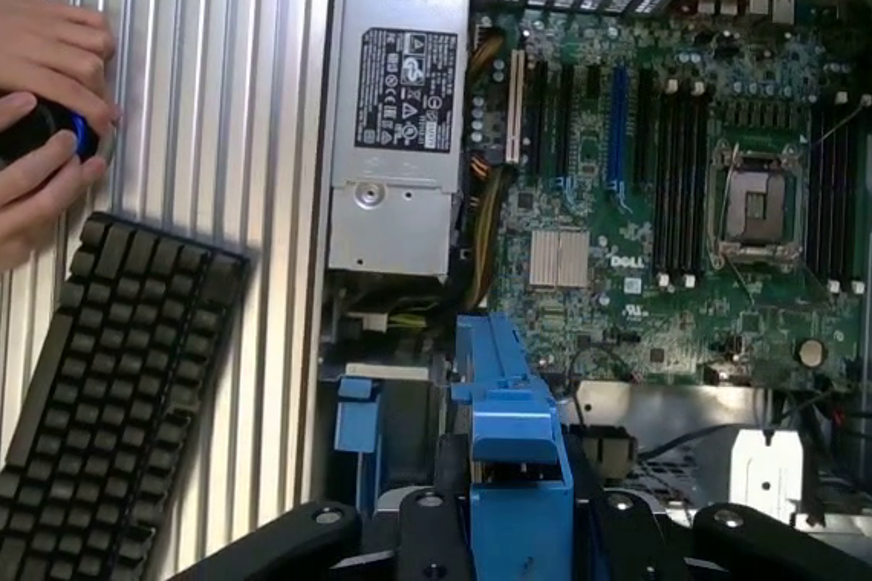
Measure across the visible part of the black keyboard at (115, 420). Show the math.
Actual span ≈ 12.0 cm
Opposite edges: (30, 391), (184, 444)
Span in pixels = √((184 − 30)² + (444 − 391)²) = 163 px
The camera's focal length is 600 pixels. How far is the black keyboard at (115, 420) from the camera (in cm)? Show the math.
Depth = focal length × actual span / span in pixels = 600 × 12.0 / 163 = 44.2 cm
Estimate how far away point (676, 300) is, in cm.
47.1
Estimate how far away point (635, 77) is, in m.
0.47
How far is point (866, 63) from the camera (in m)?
0.47
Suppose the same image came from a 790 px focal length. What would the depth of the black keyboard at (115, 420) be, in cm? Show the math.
Depth = focal length × actual span / span in pixels = 790 × 12.0 / 163 = 58.2 cm
